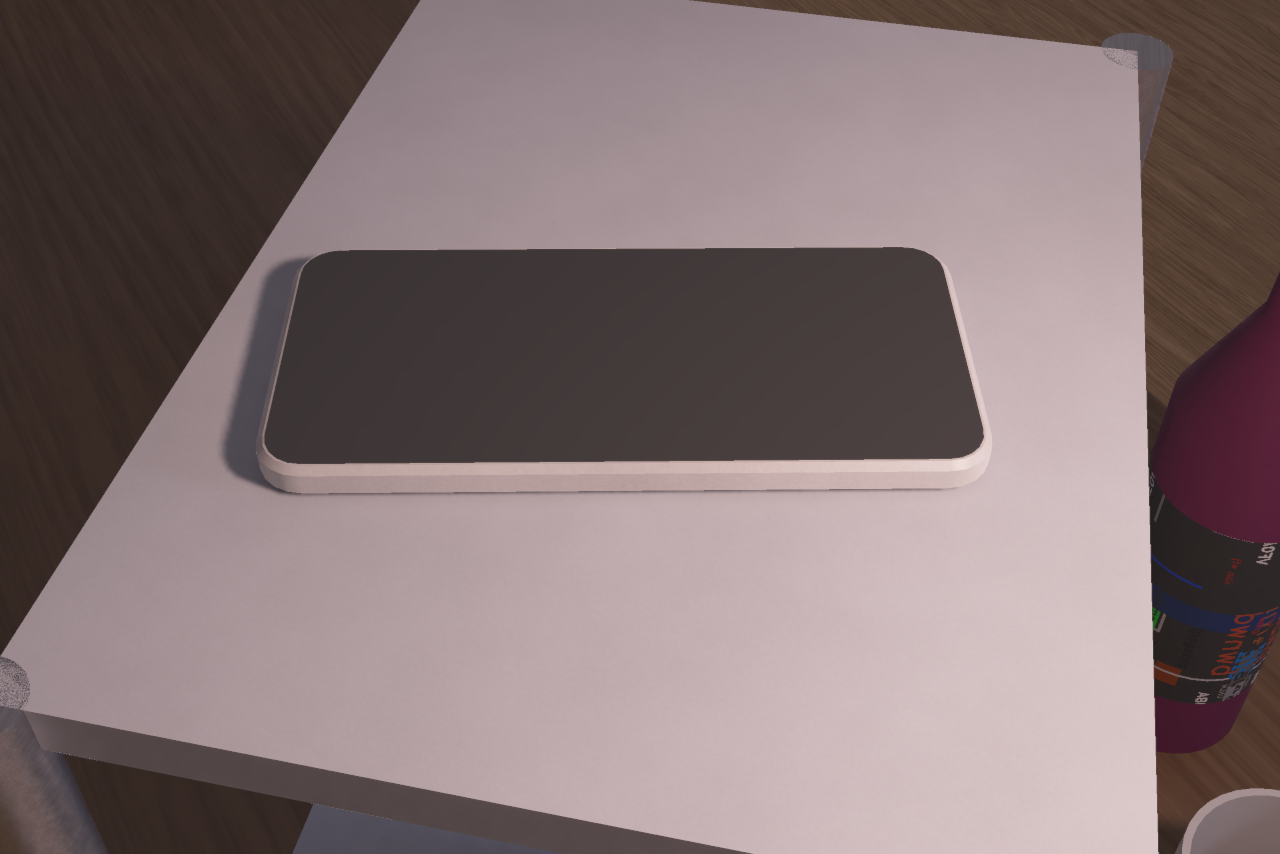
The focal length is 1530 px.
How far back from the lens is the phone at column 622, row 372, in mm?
328 mm
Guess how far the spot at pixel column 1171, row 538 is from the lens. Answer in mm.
642 mm
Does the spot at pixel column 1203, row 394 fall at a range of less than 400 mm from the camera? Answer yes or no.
no
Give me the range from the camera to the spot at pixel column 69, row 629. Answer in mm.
289 mm
